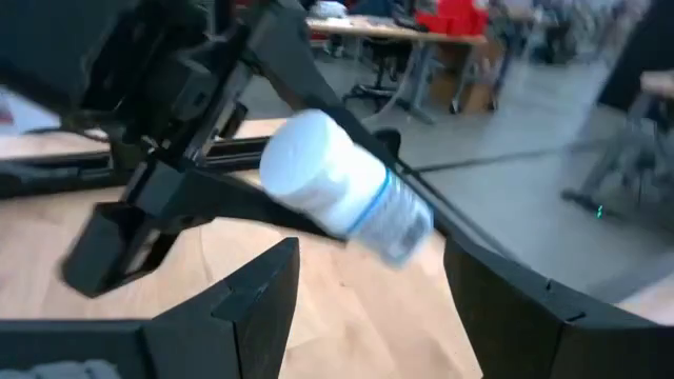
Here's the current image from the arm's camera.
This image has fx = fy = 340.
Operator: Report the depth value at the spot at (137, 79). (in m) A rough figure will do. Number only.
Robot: 0.12
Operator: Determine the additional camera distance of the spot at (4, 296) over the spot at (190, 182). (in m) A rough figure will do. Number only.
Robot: 0.17
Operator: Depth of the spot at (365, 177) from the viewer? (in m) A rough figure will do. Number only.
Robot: 0.14
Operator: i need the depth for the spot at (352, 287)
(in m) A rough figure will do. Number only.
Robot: 0.37
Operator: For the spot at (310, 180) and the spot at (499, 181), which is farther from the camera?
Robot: spot at (499, 181)
